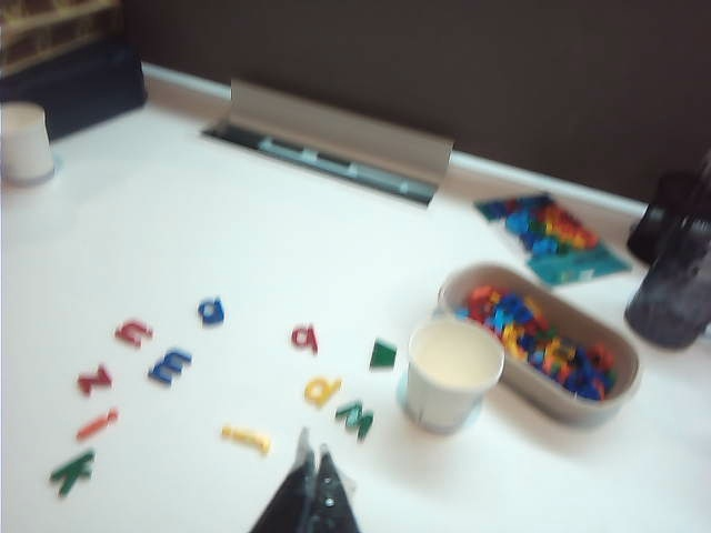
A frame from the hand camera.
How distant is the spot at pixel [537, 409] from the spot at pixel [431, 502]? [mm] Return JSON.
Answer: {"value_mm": 139}
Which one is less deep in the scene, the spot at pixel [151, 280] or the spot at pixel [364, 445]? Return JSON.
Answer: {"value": "spot at pixel [364, 445]"}
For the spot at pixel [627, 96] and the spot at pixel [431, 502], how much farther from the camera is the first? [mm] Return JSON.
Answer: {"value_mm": 247}
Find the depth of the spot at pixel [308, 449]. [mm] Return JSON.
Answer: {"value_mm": 410}
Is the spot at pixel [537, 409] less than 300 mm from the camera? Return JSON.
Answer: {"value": false}
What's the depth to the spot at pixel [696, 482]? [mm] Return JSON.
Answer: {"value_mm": 422}
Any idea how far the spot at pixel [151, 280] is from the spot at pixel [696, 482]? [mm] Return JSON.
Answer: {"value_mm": 539}
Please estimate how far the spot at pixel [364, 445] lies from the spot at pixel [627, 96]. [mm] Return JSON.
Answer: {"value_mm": 534}
